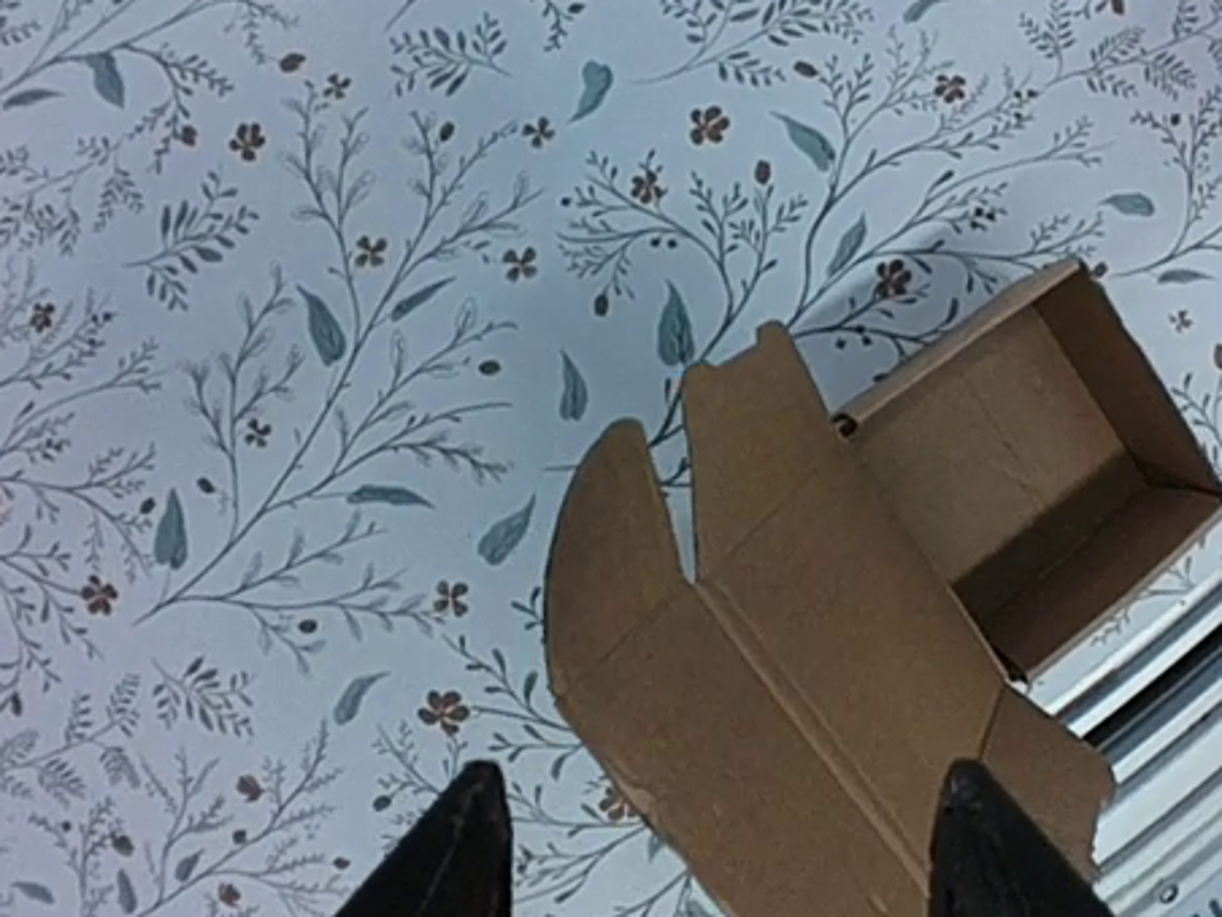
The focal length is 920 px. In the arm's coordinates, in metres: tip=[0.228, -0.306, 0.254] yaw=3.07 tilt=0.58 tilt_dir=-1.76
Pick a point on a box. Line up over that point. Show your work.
Box: at (779, 701)
Where the gripper would land: (691, 646)
Error right in the image: about 0.021 m
Error up in the image: about -0.018 m
Image right, in the arm's axes = (cos(yaw), sin(yaw)) = (cos(3.07), sin(3.07)) = (-0.997, 0.072)
Image up, in the arm's axes = (-sin(yaw), cos(yaw)) = (-0.072, -0.997)
Move = error right * image right + error up * image up = 0.021 * (-0.997, 0.072) + (-0.018) * (-0.072, -0.997) = (-0.020, 0.019) m
New position = tip + move = (0.228, -0.306) + (-0.020, 0.019) = (0.208, -0.287) m
Length of the move = sqrt((-0.020)^2 + 0.019^2) = 0.028 m
Lined up to begin with (within 0.02 m)? 0.028 >= 0.02, so no
